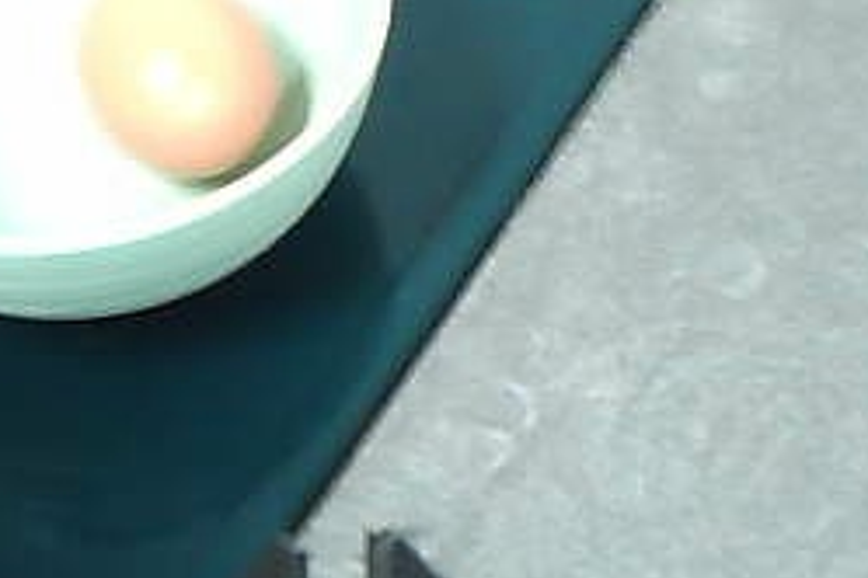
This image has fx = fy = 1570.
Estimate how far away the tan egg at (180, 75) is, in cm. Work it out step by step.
True size ≈ 4.2 cm
Opposite edges: (115, 140), (249, 7)
Size in pixels = √((249 − 115)² + (140 − 7)²) = 189 px
Distance from the camera = focal length × true size ÷ size in pixels = 1570 × 4.2 ÷ 189 = 34.9 cm
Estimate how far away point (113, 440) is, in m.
0.324
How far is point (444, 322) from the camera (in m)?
0.344
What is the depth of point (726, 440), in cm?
32.3
